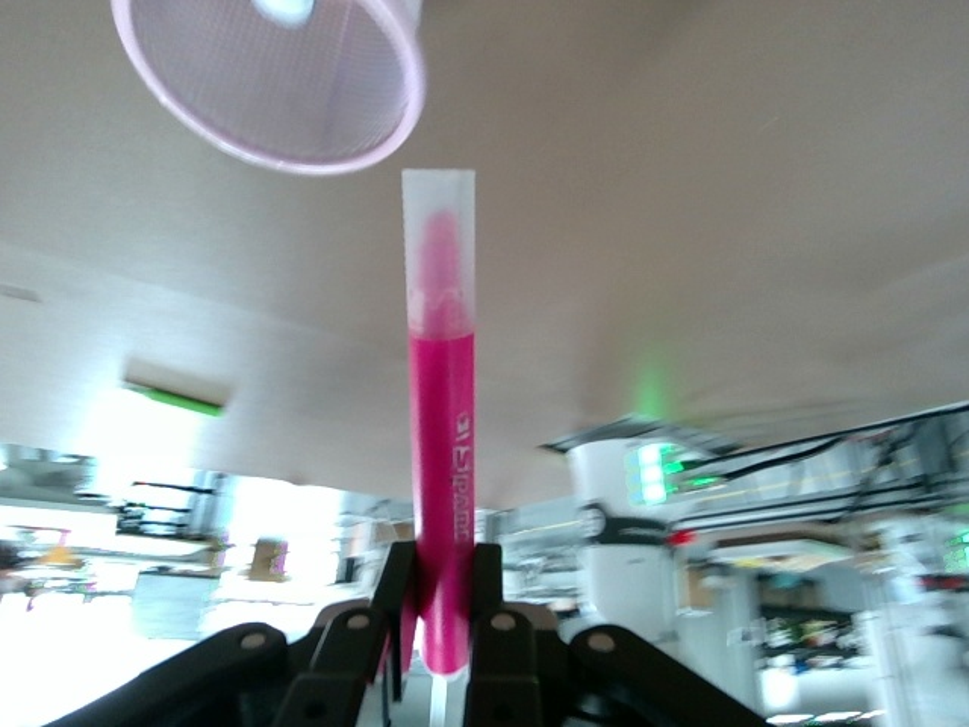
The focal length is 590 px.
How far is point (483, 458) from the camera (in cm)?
97.4
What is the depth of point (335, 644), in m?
0.111
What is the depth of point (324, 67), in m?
0.224
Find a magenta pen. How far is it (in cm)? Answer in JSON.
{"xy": [441, 455], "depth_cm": 13.3}
